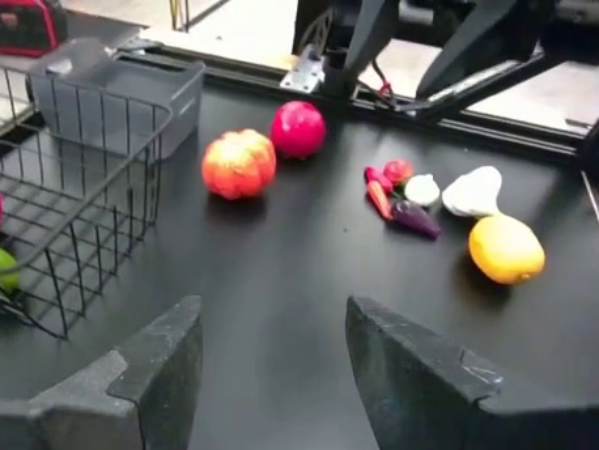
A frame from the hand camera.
Input: To grab the red fruit seen at (298, 128), do I steer left or right?
(a) right (b) left
Output: (a) right
Input: In the direction the gripper is pointing, how far off is the orange-red tomato seen at (239, 165)?
(a) 26 in (b) 14 in
Output: (b) 14 in
Input: Is the gripper going to be short of the red fruit seen at (298, 128) even after moving 9.4 in in the direction it points?
(a) No (b) Yes
Output: (b) Yes
